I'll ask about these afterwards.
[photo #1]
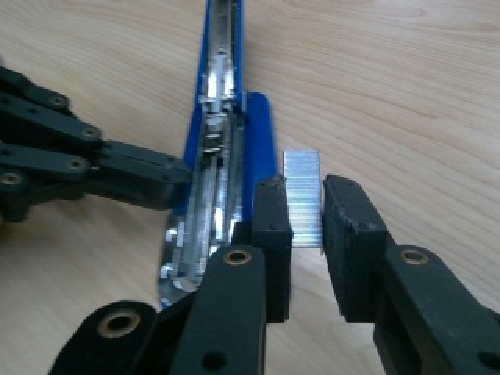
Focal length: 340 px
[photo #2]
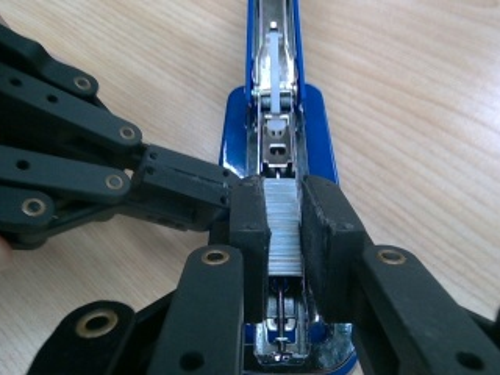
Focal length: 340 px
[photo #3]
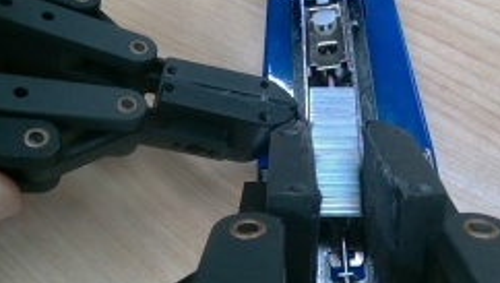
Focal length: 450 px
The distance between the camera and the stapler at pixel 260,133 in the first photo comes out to 19.0 centimeters.
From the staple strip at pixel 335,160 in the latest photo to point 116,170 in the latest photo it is 10.5 centimeters.
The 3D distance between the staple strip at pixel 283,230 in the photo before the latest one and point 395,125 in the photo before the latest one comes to 10.6 centimeters.
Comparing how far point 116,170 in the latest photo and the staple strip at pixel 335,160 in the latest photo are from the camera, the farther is point 116,170 in the latest photo.
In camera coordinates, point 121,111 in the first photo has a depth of 24.5 centimeters.
